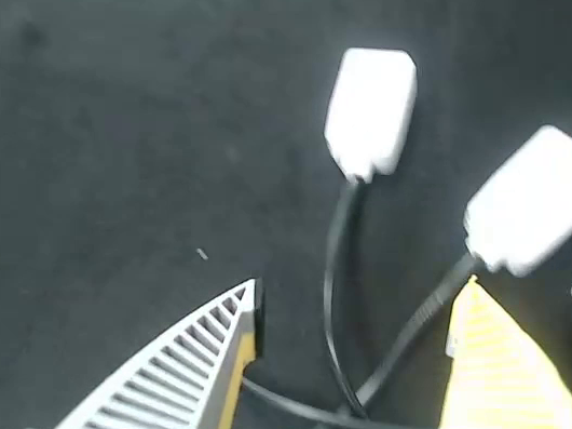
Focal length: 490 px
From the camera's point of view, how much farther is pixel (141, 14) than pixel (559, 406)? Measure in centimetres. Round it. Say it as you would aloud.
twenty centimetres
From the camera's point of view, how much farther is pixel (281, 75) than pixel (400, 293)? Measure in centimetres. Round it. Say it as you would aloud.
five centimetres
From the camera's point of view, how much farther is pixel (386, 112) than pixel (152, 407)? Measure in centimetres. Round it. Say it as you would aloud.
twelve centimetres
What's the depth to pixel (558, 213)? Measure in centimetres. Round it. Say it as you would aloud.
eighteen centimetres
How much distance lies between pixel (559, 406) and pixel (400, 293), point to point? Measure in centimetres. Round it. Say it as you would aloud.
eleven centimetres
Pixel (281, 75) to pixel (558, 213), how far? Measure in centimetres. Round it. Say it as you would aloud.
fourteen centimetres
